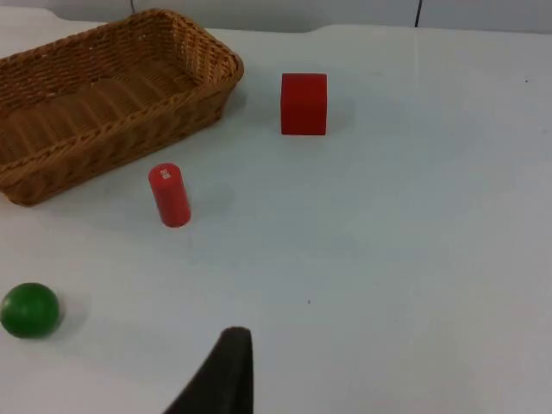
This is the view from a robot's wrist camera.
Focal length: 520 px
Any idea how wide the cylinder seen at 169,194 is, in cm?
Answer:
I'd estimate 2.9 centimetres.
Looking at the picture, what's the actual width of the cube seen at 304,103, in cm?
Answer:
About 4.9 centimetres.
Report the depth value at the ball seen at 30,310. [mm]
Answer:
It's roughly 409 millimetres from the lens.
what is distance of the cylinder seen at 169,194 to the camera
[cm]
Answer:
47.0 centimetres.
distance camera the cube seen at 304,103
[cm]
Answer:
That's 55.3 centimetres.
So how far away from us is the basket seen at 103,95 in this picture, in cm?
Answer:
It's 63.9 centimetres away.
